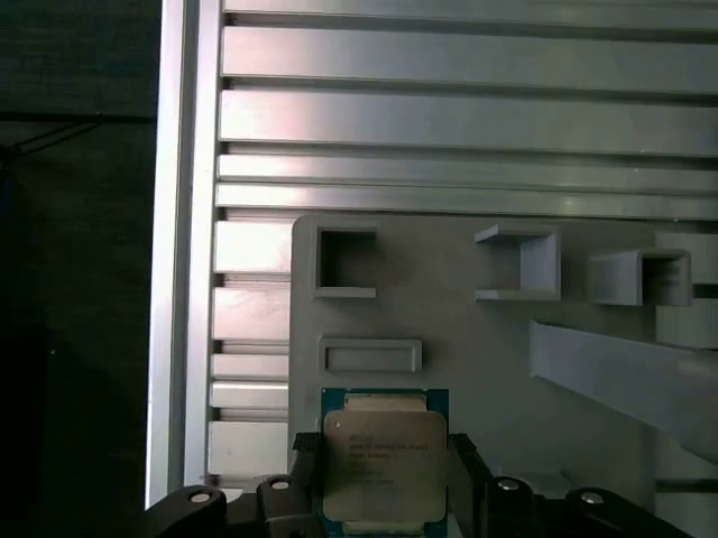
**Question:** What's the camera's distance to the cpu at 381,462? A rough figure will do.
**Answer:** Around 15 cm

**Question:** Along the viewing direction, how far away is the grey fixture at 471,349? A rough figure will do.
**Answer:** Around 26 cm

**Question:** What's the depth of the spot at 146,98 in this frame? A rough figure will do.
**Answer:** Around 113 cm

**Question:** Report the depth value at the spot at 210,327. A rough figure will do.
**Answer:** Around 27 cm

